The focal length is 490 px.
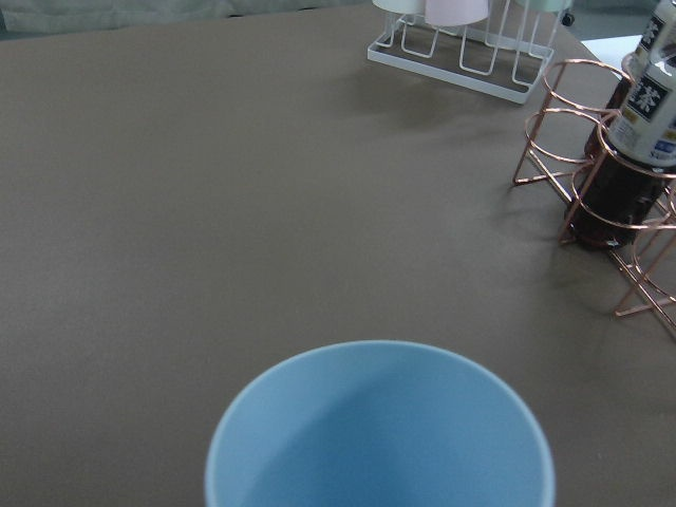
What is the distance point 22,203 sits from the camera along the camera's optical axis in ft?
1.504

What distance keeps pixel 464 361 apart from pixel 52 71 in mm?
665

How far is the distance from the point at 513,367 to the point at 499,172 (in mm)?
234

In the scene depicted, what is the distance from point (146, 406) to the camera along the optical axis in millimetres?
332

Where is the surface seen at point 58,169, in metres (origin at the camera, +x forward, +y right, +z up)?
(0.492, -0.281, 0.087)

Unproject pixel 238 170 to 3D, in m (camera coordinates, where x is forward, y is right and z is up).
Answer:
(0.501, -0.102, 0.087)

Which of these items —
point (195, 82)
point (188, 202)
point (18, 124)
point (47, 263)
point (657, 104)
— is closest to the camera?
point (657, 104)

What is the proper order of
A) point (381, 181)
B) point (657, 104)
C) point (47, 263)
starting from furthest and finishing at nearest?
1. point (381, 181)
2. point (47, 263)
3. point (657, 104)

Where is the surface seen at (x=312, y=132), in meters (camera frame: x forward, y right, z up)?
(0.553, -0.030, 0.139)

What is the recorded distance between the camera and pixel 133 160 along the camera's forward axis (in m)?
0.505

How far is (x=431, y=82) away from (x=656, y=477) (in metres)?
0.497

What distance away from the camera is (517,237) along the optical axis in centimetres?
45.4

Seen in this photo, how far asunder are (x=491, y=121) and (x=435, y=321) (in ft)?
0.999

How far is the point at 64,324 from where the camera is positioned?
37.2 centimetres

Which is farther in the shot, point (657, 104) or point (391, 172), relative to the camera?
point (391, 172)

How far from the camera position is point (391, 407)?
0.170 meters

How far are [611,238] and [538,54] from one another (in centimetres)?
35.0

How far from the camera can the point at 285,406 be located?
0.159 m

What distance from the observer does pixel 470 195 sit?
0.491 metres

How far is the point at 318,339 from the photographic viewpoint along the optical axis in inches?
14.65

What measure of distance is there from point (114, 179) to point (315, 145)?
20.7 centimetres

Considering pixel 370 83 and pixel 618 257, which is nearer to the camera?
pixel 618 257
